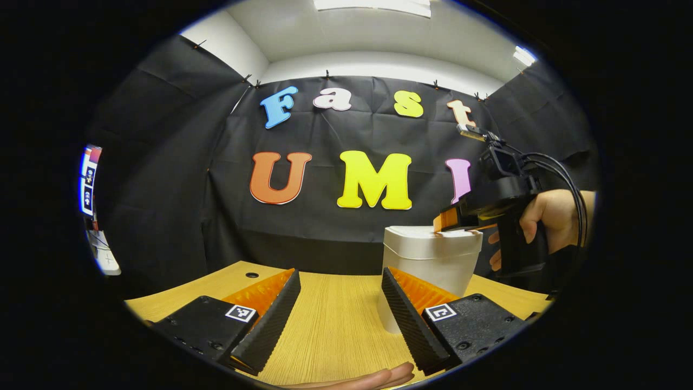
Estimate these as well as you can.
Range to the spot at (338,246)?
644 millimeters
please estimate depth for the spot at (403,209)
682 millimeters
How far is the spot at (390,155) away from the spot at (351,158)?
176 millimeters
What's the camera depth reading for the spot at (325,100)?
741 millimeters
